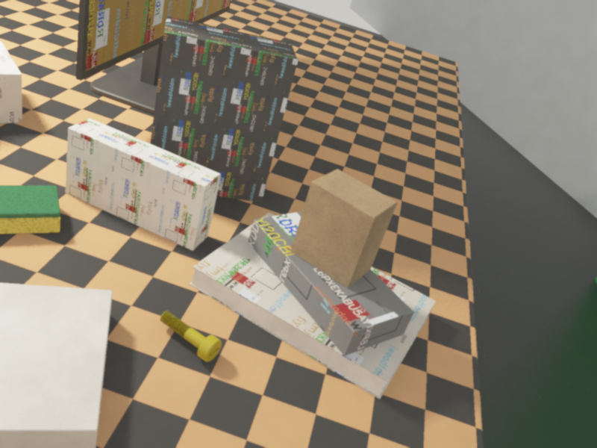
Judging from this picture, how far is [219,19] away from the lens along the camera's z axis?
4.758 feet

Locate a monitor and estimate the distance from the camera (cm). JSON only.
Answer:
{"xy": [128, 36], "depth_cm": 83.0}

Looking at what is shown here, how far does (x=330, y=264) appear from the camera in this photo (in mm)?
590

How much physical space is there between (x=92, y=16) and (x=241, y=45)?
0.654ft

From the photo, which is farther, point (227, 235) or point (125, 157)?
point (227, 235)

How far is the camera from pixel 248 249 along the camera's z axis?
65.7 cm

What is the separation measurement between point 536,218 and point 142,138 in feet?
7.479

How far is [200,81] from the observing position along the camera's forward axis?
0.684 m

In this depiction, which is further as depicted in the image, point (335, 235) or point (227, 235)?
point (227, 235)

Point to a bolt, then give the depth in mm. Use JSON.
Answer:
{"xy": [193, 337], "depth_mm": 539}

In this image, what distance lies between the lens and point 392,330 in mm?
581

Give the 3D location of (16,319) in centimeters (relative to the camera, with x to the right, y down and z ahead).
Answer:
(-23.3, 7.9, 48.4)

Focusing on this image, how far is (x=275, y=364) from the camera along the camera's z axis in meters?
0.558

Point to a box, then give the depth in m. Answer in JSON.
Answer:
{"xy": [325, 297], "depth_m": 0.568}

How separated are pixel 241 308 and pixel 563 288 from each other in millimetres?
1975

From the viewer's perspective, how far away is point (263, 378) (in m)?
0.540

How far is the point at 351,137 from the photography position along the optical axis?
1.055 meters

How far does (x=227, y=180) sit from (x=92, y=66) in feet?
0.753

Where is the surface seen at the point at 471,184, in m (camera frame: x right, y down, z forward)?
(0.834, -0.189, 2.831)
